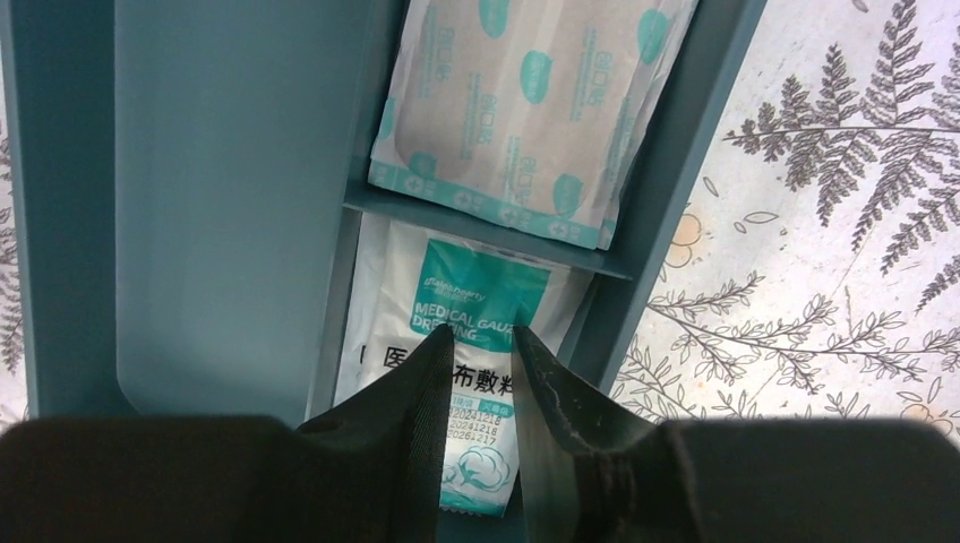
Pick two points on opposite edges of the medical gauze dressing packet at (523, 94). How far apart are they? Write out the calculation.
Actual size ≈ 6.3 cm
Edge pixels: (396, 62), (635, 123)
Apparent size = √((635 - 396)² + (123 - 62)²) = 247 px
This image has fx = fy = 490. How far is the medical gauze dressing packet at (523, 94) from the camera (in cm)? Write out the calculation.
Distance from the camera = focal length × actual size / apparent size = 490 × 6.3 / 247 = 12.5 cm
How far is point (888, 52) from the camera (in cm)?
12.5
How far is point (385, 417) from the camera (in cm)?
8.0
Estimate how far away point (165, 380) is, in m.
0.165
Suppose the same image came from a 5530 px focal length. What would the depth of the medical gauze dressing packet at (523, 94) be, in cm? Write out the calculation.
Distance from the camera = focal length × actual size / apparent size = 5530 × 6.3 / 247 = 141.0 cm
